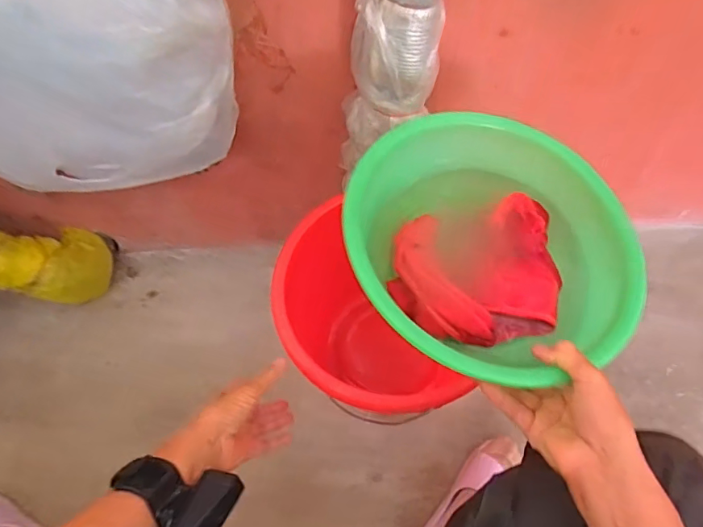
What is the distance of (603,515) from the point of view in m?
0.304

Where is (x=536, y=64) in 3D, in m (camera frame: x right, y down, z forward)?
(0.263, -0.282, 0.645)

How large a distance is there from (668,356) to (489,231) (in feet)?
2.013

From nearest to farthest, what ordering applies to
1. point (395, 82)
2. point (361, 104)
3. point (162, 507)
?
point (162, 507)
point (395, 82)
point (361, 104)

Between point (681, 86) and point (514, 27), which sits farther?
point (681, 86)

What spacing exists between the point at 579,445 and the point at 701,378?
67.9 cm

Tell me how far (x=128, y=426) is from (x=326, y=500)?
31.9cm

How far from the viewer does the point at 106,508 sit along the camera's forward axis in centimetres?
35.3

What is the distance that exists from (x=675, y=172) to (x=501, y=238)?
640 millimetres

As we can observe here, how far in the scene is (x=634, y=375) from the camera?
828mm

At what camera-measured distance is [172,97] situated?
1.769ft

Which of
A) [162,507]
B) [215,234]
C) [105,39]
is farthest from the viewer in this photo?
[215,234]

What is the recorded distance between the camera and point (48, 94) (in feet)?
1.731

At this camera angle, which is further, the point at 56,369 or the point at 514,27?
the point at 56,369

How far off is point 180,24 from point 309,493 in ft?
2.143

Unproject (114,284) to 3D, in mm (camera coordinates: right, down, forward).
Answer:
(-432, 39, 912)

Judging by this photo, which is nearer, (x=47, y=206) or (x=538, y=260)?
(x=538, y=260)

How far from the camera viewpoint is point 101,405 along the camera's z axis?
766 mm

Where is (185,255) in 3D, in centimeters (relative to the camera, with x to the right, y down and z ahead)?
(-31.6, -1.6, 94.0)

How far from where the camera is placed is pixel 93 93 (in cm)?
52.5

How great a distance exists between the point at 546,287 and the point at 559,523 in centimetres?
20.9

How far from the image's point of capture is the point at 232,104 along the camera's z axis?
2.115ft

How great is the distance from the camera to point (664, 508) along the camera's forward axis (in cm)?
28.8
